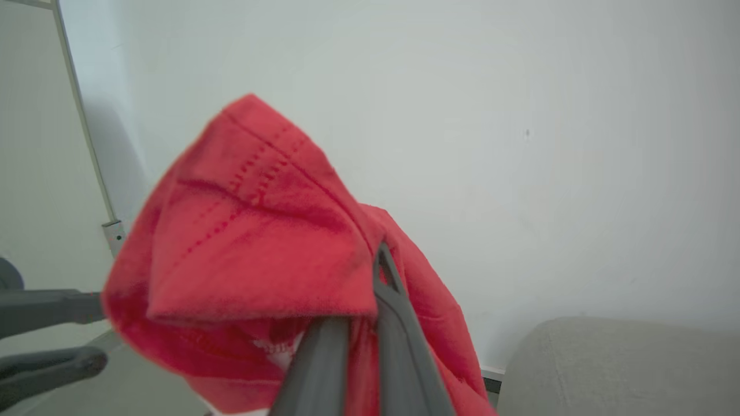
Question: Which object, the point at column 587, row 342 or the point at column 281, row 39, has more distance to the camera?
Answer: The point at column 281, row 39

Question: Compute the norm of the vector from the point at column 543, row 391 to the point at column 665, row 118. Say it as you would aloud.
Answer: Forty-three centimetres

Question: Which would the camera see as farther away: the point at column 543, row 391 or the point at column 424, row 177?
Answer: The point at column 424, row 177

